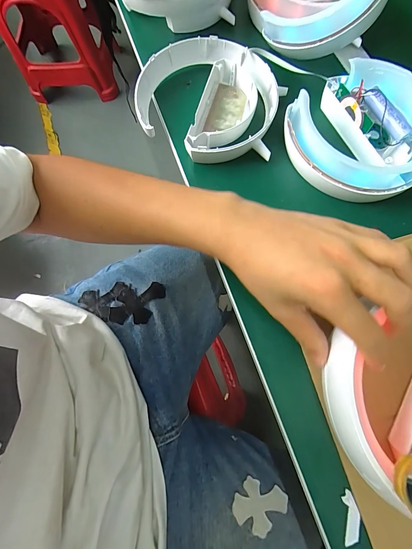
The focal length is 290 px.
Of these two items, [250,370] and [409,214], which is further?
[250,370]

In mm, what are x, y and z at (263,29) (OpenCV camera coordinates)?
(71, -303, 320)

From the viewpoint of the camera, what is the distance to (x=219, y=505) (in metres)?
0.377

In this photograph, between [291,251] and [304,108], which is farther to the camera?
[304,108]

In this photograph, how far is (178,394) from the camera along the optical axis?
1.291 feet

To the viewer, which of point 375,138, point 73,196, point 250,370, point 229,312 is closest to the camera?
point 73,196

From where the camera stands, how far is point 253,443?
454 mm

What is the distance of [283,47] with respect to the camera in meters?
0.313

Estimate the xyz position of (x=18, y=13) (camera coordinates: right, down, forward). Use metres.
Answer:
(-0.721, -1.009, 1.058)

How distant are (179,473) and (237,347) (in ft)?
1.902

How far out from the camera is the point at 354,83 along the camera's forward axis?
28.4 centimetres

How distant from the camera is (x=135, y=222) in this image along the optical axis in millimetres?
255

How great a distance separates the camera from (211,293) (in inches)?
17.66

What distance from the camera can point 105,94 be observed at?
1.129m

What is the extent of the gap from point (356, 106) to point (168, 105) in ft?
0.698

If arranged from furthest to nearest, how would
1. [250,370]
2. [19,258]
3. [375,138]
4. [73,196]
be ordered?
[19,258] > [250,370] > [375,138] > [73,196]

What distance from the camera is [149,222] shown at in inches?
9.77

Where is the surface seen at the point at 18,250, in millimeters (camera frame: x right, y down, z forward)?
(-641, -93, 1048)

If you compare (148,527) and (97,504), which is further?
(148,527)

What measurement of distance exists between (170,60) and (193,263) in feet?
0.875

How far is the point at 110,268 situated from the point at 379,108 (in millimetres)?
396

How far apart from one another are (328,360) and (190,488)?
257 millimetres

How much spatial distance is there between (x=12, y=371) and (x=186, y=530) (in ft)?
0.843
